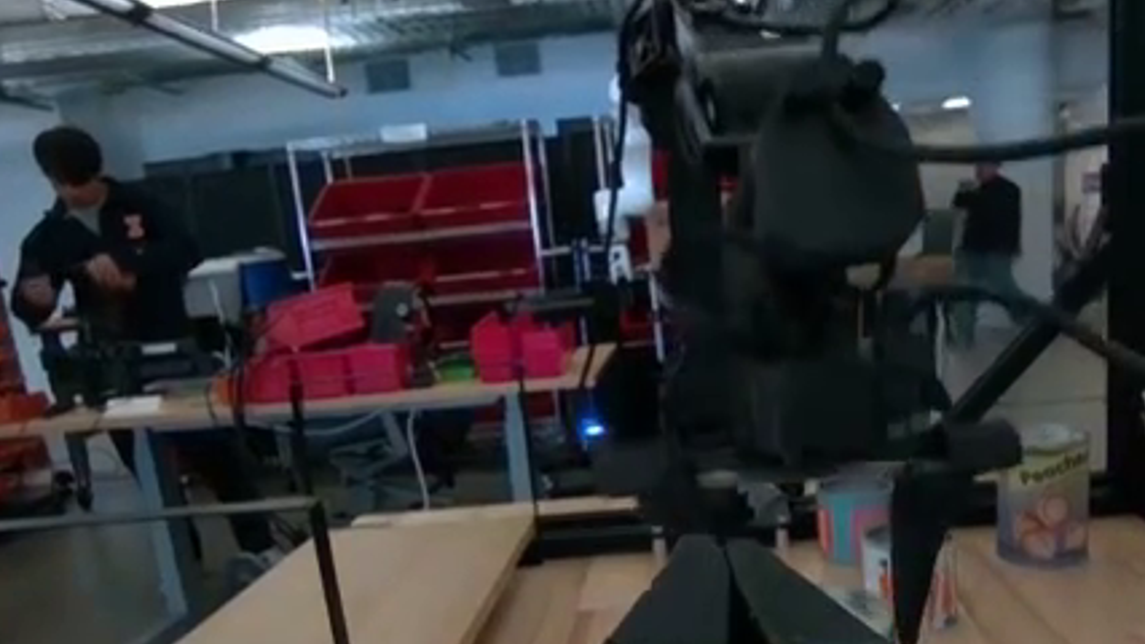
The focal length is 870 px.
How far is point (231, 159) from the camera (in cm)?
437.0
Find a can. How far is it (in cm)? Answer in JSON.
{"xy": [1041, 487], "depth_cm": 65.0}
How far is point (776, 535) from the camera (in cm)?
76.6
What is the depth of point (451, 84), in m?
4.446
